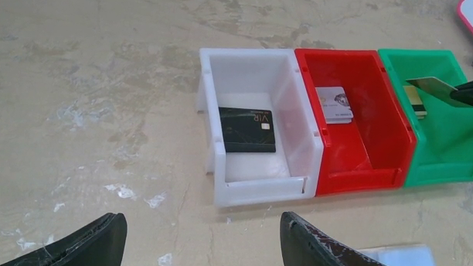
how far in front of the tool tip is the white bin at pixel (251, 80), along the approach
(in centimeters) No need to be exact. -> 30 centimeters.
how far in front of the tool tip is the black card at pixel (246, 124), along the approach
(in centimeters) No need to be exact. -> 26 centimeters.
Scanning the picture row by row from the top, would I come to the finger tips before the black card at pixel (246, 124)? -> No.
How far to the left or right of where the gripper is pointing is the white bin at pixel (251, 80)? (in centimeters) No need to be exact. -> 5 centimeters to the right.
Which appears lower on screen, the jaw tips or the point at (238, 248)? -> The point at (238, 248).
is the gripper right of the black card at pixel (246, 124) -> No.
